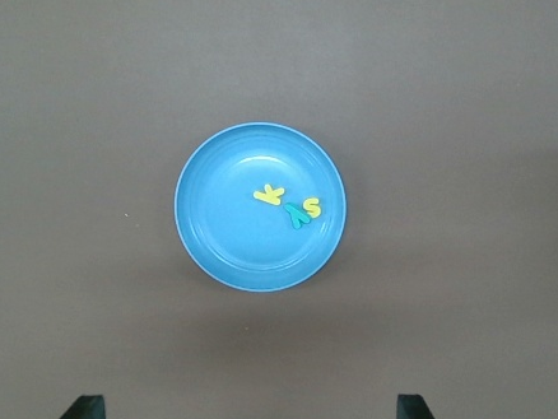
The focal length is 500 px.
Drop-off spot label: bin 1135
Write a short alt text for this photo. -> A round blue plate holding three small letter shapes sits on a plain grey-brown surface.
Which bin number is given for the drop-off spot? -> The drop-off spot is bin 1135.
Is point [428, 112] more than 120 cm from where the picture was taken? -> No.
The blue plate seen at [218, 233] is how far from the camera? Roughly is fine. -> 59 cm.
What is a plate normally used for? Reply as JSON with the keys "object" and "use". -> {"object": "plate", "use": "holding or serving food"}
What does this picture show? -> It shows a view from above of a blue plate with two yellow letters and one green letter on it, with two dark gripper tips at the bottom edge.
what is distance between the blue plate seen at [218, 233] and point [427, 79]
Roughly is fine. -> 30 cm.
